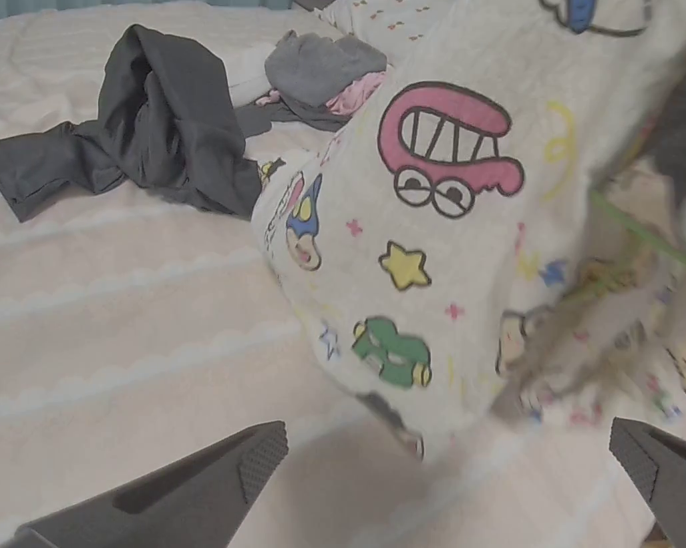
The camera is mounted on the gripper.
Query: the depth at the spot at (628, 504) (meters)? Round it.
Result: 0.19
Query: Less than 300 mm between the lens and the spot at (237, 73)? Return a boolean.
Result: false
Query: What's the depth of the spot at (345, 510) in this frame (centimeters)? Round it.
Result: 19
